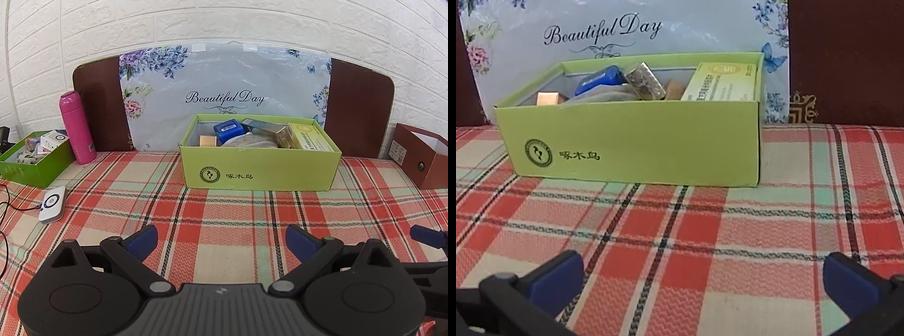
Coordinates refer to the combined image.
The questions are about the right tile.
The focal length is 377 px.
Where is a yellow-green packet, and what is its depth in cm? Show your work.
Location: (724, 80)
Edges: (688, 81), (758, 82)
Apparent size = √((758 − 688)² + (82 − 81)²) = 70 px
True size ≈ 6.8 cm
Depth = focal length × true size / apparent size = 377 × 6.8 / 70 = 36.6 cm
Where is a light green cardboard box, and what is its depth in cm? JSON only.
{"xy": [641, 149], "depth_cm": 34.4}
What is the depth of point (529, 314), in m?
0.068
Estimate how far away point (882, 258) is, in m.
0.260
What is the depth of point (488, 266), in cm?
27.7
